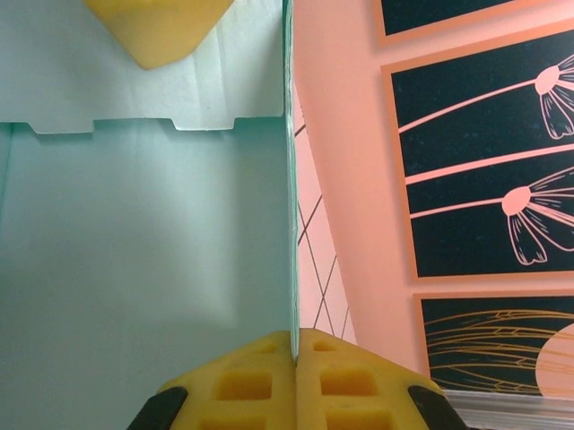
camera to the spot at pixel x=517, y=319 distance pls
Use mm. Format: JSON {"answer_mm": 541}
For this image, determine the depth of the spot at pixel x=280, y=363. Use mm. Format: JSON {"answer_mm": 72}
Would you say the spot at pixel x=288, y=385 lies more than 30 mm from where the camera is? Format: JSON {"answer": true}
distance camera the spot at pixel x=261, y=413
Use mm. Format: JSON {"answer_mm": 57}
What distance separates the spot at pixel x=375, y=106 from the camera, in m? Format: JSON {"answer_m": 0.457}
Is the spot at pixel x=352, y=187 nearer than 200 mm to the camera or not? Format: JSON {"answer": false}
